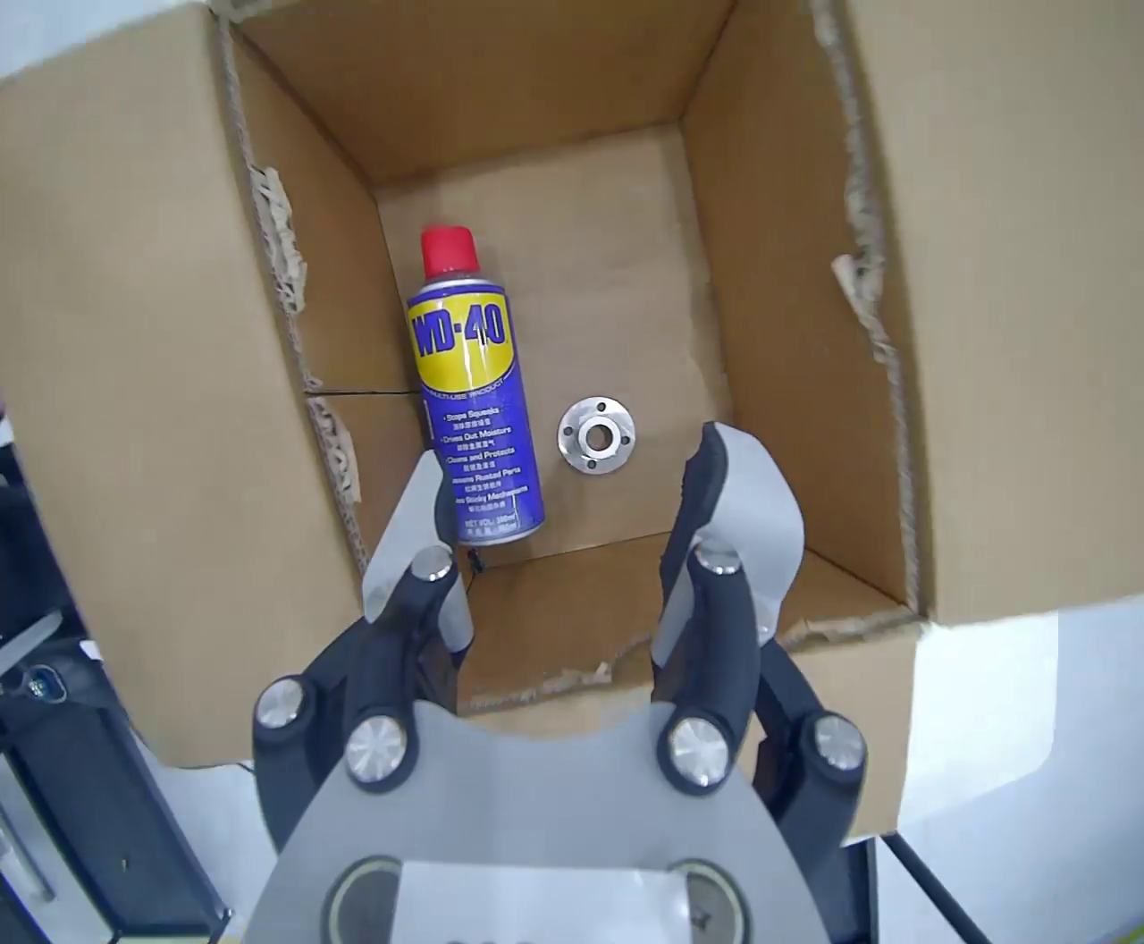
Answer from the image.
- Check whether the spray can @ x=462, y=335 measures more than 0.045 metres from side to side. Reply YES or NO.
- YES.
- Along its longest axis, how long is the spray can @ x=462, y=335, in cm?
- ~19.3 centimetres.
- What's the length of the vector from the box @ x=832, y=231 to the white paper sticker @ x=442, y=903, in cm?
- ~23.5 centimetres.
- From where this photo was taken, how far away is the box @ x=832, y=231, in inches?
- ~6.8 inches.
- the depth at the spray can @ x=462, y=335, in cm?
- ~24.3 centimetres.
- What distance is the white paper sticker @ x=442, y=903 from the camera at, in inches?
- ~1.7 inches.
